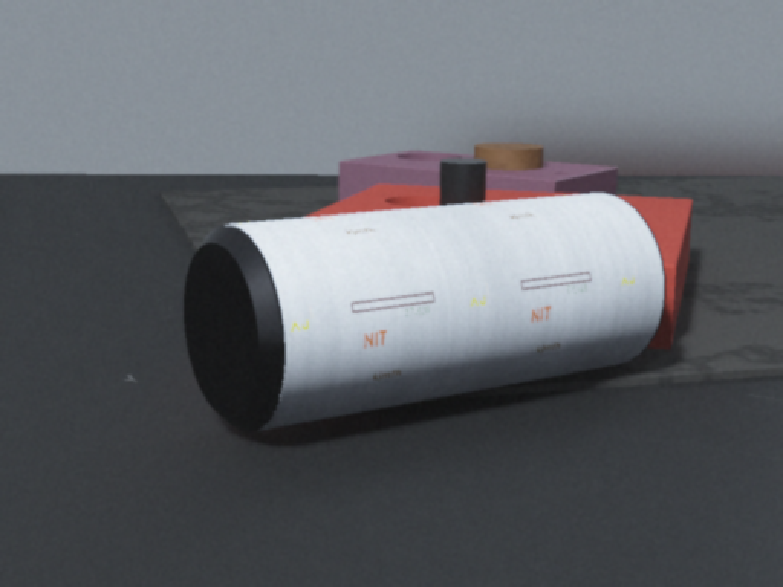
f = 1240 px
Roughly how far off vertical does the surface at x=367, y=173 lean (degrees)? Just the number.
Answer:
0
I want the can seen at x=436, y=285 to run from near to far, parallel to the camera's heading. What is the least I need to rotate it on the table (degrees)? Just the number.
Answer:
57
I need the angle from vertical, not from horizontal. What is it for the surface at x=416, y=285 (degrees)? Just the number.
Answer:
27
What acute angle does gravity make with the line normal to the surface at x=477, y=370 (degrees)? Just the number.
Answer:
56
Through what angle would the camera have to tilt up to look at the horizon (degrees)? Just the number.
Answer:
13
